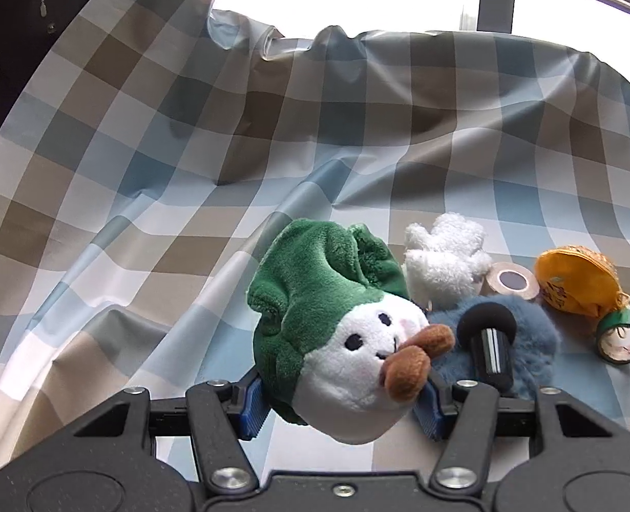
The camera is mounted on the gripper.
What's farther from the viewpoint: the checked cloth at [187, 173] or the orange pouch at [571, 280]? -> the checked cloth
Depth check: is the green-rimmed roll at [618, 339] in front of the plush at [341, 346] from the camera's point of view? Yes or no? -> no
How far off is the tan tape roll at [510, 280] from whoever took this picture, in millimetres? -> 281mm
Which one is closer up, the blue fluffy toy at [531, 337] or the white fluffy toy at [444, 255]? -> the blue fluffy toy
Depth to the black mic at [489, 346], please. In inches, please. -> 7.6in
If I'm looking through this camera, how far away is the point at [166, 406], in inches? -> 3.7in
